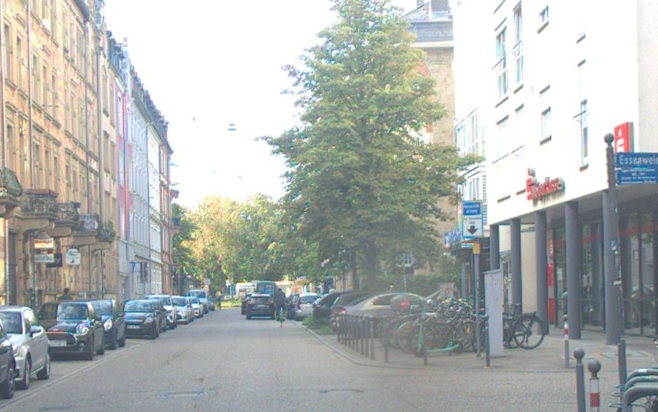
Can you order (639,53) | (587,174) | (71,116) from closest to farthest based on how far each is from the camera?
(639,53)
(587,174)
(71,116)

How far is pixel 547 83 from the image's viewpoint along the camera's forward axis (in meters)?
31.1

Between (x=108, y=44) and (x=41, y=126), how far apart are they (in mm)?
24036

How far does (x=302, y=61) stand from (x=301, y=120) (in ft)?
8.38

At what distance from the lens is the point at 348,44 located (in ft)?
149

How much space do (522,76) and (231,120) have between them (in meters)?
19.6

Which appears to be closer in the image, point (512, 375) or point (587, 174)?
point (512, 375)

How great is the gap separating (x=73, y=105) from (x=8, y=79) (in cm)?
1577

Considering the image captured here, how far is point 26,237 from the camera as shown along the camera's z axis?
46.0 metres

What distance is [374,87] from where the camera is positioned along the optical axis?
46.2m

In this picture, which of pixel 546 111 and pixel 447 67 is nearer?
pixel 546 111

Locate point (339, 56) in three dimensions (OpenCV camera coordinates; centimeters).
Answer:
(39, -566, 4856)

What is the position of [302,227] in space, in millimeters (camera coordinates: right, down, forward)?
(-1083, 822, 48379)

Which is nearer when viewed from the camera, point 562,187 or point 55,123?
point 562,187

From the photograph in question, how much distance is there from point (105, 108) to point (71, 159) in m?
14.3

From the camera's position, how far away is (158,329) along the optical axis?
152 feet

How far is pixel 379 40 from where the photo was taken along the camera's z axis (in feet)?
149

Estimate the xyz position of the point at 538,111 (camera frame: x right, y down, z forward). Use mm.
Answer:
(5496, -2330, 32097)

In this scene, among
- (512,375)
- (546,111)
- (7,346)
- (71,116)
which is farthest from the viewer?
(71,116)

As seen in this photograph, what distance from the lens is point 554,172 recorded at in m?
30.5

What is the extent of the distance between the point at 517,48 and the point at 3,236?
18.6m

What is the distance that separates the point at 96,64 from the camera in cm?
6904

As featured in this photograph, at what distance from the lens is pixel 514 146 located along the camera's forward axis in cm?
3514
